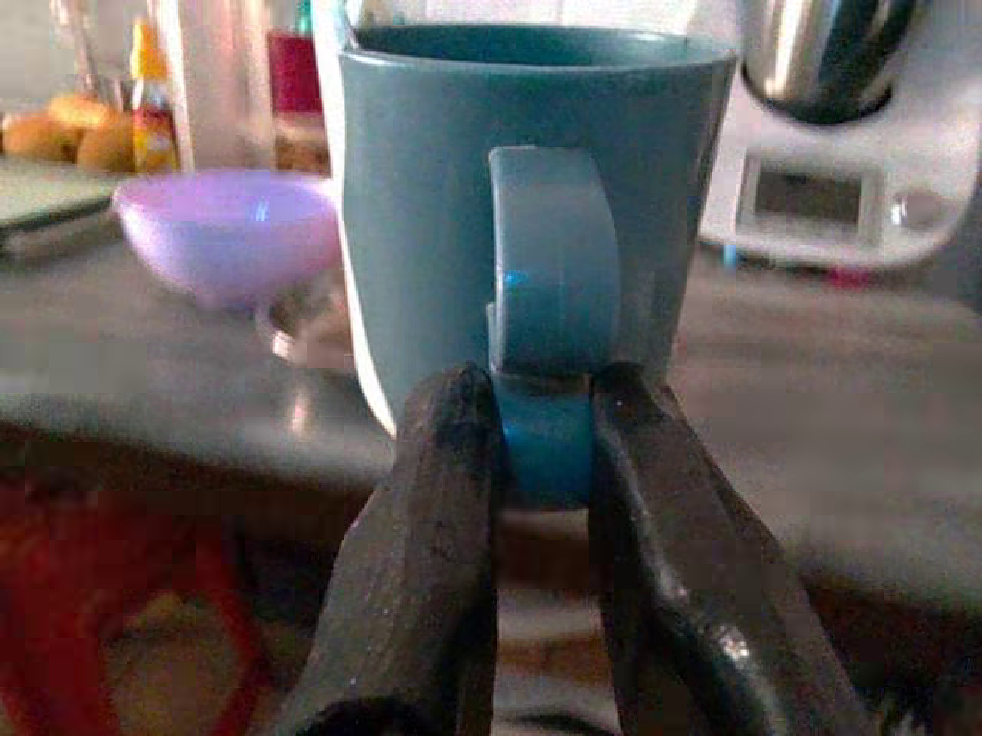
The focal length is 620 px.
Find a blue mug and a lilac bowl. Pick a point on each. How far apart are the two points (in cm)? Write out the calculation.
Blue mug: pixel (523, 167), depth ≈ 9.0 cm
Lilac bowl: pixel (209, 244), depth ≈ 33.1 cm
Offset in the image plane ≈ 15.9 cm
Depth offset = 33.1 − 9.0 = 24.1 cm
Total distance = √(offset in the image plane² + depth offset²) = √(15.9² + 24.1²) = 28.9 cm
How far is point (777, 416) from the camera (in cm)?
30.5
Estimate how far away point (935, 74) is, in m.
0.548
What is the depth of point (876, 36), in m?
0.528
